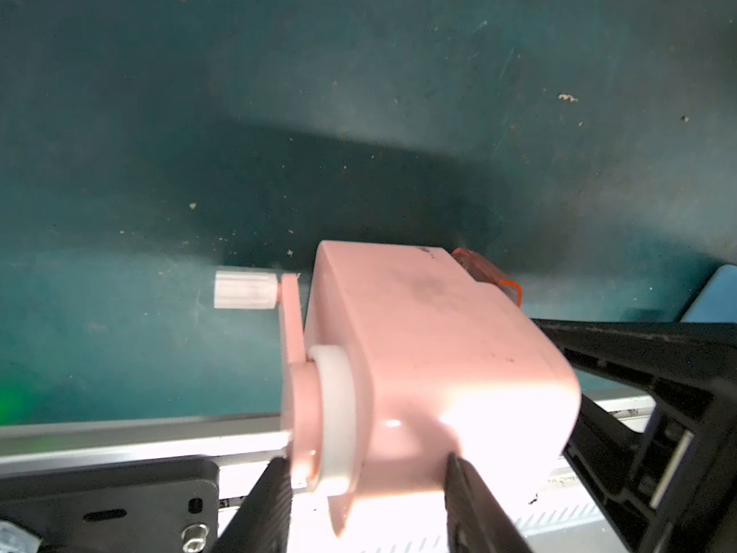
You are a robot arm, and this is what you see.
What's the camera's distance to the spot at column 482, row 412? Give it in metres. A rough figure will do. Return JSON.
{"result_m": 0.09}
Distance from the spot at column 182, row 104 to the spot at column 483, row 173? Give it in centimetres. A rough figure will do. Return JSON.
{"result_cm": 10}
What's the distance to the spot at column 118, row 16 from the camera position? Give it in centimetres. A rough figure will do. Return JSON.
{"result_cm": 9}
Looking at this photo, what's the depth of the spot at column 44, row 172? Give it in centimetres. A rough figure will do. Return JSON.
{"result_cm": 11}
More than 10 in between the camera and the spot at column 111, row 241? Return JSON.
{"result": false}
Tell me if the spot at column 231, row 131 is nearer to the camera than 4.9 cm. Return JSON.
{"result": false}
